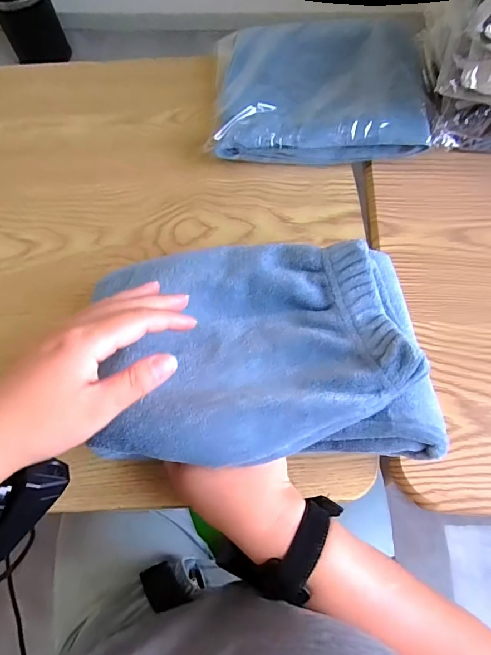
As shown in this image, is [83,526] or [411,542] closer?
[83,526]

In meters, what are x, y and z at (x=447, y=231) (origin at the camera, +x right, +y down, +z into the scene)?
(0.217, -0.102, 0.432)

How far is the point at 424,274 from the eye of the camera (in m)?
0.413

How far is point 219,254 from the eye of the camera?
35.4 centimetres

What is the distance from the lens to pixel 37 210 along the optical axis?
0.483m

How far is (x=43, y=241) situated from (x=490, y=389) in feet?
1.597

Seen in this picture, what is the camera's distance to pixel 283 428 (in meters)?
0.279

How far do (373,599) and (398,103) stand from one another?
468 millimetres

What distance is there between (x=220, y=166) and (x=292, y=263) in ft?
0.725

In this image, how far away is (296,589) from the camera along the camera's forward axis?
263mm

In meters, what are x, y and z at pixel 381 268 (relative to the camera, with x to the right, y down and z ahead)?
(0.123, -0.053, 0.365)

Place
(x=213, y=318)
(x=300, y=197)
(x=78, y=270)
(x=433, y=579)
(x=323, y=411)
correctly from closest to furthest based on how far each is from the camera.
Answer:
(x=323, y=411), (x=213, y=318), (x=78, y=270), (x=300, y=197), (x=433, y=579)

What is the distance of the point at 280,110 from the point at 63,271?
1.001 feet

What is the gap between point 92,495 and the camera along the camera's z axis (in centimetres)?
34.8

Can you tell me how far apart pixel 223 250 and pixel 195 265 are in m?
0.028

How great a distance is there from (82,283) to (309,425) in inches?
10.84

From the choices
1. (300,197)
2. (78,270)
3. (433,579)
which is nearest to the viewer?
(78,270)

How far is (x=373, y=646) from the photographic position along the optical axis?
0.213m

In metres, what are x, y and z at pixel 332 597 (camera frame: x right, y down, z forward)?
(0.057, 0.176, 0.262)

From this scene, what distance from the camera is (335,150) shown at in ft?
1.532

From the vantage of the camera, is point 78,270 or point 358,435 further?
point 78,270

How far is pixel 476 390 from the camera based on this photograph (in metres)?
0.364
